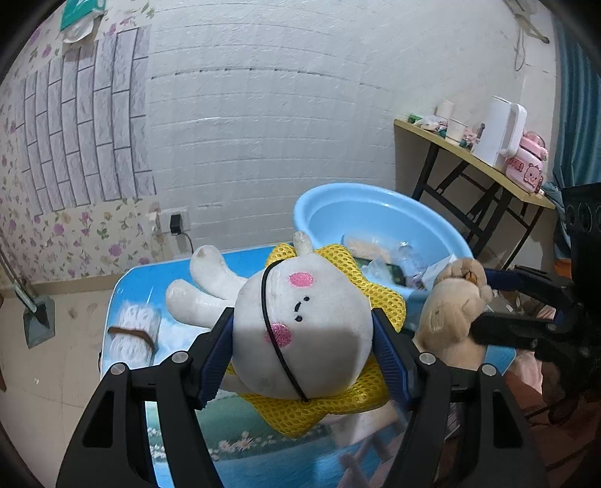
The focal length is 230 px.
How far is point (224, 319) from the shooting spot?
99 mm

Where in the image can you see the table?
(233, 447)

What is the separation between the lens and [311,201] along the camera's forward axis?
12.54 inches

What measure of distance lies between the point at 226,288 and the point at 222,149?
65.9 cm

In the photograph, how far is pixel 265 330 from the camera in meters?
0.093

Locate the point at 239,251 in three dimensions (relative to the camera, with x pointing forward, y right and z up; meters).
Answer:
(0.350, -0.097, 0.000)

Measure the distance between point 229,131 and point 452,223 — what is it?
150.5 centimetres

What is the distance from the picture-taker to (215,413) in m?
0.166

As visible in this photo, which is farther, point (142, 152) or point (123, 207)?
point (123, 207)

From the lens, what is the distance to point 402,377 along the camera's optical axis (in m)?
0.066

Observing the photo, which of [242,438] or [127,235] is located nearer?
[242,438]

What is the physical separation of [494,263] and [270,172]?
5.561ft

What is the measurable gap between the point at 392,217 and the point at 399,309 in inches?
11.73

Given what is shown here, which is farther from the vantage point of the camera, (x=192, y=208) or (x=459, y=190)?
(x=459, y=190)

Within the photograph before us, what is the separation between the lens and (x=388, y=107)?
0.713m

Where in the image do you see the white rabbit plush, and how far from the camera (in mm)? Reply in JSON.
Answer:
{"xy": [304, 323], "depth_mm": 92}

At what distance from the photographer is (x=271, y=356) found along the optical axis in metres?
0.090

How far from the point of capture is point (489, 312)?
8.7cm

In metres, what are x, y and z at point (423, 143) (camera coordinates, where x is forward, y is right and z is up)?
(0.866, 0.558, 0.495)
